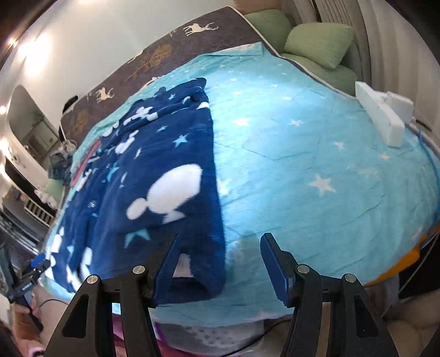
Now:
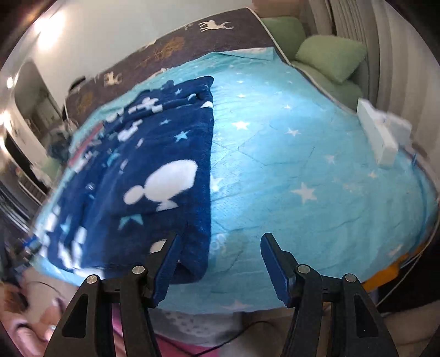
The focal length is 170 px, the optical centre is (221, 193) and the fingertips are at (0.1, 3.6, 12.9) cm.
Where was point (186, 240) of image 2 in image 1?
[199, 253]
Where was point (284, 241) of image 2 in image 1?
[307, 240]
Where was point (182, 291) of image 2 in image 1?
[202, 308]
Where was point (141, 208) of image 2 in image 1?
[146, 222]
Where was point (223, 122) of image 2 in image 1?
[222, 121]
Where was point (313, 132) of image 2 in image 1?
[316, 120]
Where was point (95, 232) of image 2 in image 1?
[101, 250]
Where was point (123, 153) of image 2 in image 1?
[122, 166]
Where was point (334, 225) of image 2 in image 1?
[356, 215]
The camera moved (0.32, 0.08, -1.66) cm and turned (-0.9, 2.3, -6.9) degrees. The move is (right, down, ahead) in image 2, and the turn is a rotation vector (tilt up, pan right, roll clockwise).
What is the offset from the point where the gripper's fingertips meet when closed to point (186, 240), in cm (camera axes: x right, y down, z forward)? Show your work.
In image 1: (199, 253)
Lens distortion: small
With the camera's turn undone = (199, 253) rotated by (0.9, -2.3, 6.9) degrees = (185, 247)
Parallax in y = 247 − 240 = 7 px, too small to triangulate
Estimated depth ≈ 14.3 cm
Right of the camera ≈ -3.1 cm
Down from the camera ≈ 4.2 cm
From the fingertips = (right, down, depth) − fingertips = (-3.1, 4.2, 14.3) − (0.1, 3.6, 12.9) = (-3.2, 0.6, 1.4) cm
Would closing now pinch that exact spot? maybe
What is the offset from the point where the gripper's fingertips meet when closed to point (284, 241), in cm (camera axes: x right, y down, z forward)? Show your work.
In image 1: (307, 240)
Lens distortion: too large to triangulate
Estimated depth ≈ 14.5 cm
Right of the camera ≈ 5.9 cm
Down from the camera ≈ 4.5 cm
From the fingertips = (right, down, depth) − fingertips = (5.9, 4.5, 14.5) − (0.1, 3.6, 12.9) = (5.8, 0.9, 1.6) cm
Would closing now pinch that exact spot? no
